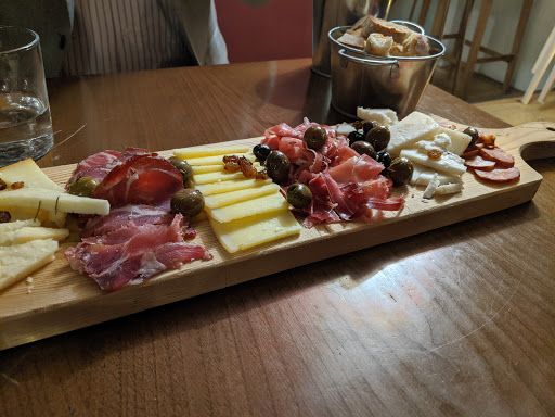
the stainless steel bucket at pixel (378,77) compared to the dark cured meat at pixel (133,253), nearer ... The dark cured meat
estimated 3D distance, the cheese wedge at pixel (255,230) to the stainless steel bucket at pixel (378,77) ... 0.27 m
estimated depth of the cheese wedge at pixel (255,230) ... 0.44 m
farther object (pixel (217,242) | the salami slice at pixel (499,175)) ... The salami slice at pixel (499,175)
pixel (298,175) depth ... 0.50 m
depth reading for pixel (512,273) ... 0.46 m
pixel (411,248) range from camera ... 0.48 m
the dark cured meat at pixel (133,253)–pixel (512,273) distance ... 0.28 m
